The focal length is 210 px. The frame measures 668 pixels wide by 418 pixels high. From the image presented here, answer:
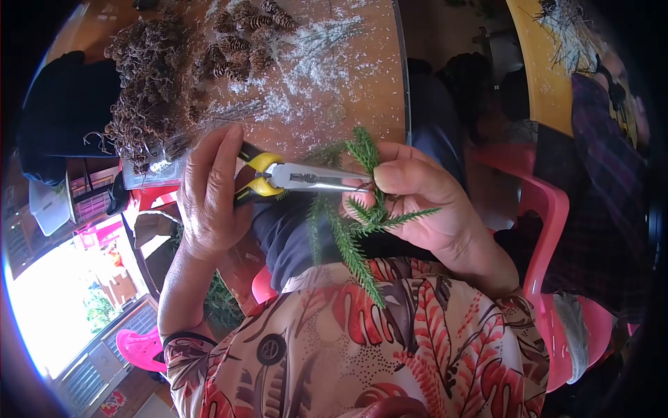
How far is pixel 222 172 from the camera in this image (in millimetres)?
141

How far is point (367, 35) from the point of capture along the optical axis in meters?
0.19

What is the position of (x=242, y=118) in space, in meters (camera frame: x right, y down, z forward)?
(-0.129, -0.141, 0.271)

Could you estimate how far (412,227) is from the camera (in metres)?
0.17

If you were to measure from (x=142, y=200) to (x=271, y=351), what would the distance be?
737mm

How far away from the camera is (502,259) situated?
19.0cm

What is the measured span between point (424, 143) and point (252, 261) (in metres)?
0.49

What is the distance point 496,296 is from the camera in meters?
0.20

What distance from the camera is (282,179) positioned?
0.470 ft

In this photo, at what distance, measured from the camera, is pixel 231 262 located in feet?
1.55

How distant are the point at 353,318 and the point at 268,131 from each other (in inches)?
10.02

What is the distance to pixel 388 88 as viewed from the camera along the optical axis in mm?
214

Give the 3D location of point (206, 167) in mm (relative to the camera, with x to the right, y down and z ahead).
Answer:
(-94, -36, 140)

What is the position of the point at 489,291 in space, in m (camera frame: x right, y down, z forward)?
(0.192, 0.092, 0.194)

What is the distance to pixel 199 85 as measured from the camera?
0.27 meters

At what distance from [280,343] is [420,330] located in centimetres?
14.3
